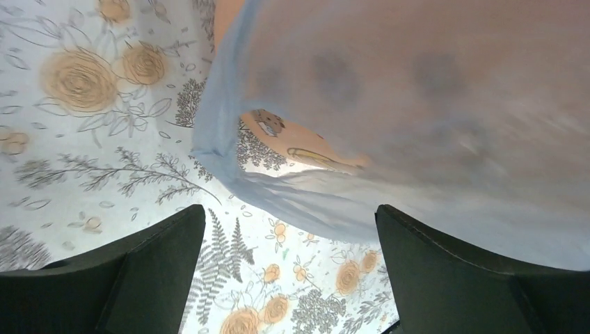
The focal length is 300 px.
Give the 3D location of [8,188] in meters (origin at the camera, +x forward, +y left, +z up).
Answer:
(0.173, 0.168, -0.010)

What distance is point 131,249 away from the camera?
0.087 metres

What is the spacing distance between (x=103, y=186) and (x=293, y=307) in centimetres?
21.5

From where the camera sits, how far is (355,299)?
1.230 ft

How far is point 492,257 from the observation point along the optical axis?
0.263ft

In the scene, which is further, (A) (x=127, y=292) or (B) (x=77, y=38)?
(B) (x=77, y=38)

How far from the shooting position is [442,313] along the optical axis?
0.085m

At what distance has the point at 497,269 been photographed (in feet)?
0.220

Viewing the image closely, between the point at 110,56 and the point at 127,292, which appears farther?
the point at 110,56

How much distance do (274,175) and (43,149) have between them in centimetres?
17.2

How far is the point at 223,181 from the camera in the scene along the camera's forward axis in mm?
251

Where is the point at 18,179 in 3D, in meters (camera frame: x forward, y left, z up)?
(0.175, 0.165, -0.006)

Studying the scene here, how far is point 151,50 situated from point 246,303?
8.97 inches

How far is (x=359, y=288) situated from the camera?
379 millimetres

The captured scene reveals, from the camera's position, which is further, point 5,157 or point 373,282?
point 373,282

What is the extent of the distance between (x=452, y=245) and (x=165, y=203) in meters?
0.201

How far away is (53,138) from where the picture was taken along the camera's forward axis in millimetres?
184
